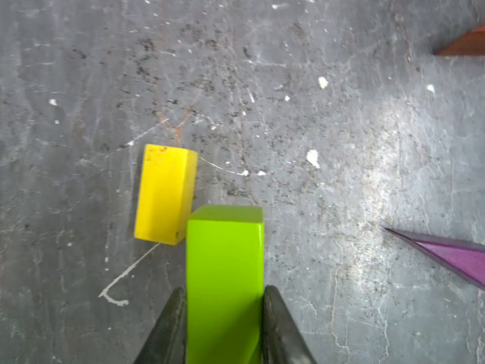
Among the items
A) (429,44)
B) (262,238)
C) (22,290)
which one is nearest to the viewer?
(262,238)

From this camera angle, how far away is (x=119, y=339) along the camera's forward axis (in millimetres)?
188

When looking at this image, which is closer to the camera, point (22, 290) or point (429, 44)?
point (429, 44)

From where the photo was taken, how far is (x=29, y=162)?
18.9 centimetres

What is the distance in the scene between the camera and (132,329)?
0.188 m

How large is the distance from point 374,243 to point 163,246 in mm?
151

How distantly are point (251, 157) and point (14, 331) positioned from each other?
0.782 feet

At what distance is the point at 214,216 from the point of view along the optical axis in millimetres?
89

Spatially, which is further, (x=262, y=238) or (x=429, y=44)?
(x=429, y=44)

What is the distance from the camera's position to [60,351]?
192 mm

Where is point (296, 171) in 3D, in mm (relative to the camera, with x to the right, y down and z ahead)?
(38, -8, 177)

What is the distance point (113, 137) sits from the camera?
18.4cm

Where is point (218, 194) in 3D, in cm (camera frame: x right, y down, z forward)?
(-1.8, 0.8, 18.1)

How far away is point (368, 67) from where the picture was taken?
6.79 inches

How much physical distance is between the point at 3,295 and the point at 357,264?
0.284 meters

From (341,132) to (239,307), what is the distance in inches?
5.33

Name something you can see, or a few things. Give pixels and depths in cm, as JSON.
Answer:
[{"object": "green brick", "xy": [224, 253], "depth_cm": 8.4}, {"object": "yellow brick", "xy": [165, 192], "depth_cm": 15.3}]

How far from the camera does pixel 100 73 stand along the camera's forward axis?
0.183 m
